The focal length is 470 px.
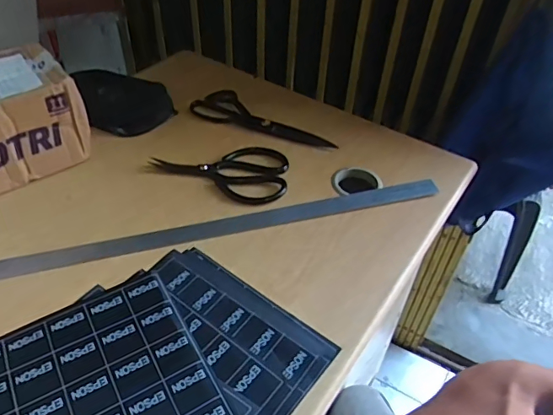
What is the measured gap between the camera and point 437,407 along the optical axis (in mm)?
288

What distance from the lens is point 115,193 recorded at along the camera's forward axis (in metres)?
0.615

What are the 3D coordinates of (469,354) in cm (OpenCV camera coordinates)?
(52.1, 39.6, 126.6)

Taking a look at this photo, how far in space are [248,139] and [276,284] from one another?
0.854 feet

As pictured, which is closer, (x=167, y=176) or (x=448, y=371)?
(x=167, y=176)

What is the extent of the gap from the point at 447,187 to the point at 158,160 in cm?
40.1

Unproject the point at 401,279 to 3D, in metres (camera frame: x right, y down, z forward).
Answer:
(0.145, 0.083, 0.542)

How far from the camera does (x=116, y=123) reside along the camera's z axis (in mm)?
714

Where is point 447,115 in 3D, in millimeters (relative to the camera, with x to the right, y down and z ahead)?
(311, -167, 857)

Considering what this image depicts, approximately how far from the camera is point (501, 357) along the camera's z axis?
127.7cm

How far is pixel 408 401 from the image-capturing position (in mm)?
1198

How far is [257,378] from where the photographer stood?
0.442 m

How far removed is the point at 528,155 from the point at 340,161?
297 mm

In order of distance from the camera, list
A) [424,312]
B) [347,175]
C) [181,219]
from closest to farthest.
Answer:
[181,219] → [347,175] → [424,312]

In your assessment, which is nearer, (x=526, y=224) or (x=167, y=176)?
(x=167, y=176)

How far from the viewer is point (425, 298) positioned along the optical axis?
114.3cm

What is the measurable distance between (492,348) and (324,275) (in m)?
0.966

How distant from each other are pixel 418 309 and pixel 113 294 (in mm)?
879

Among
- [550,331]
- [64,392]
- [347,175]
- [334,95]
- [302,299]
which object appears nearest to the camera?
[64,392]

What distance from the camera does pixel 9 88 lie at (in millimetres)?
564

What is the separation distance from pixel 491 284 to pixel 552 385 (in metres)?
1.282

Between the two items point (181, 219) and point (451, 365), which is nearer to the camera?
point (181, 219)

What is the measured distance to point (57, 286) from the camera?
0.514 metres
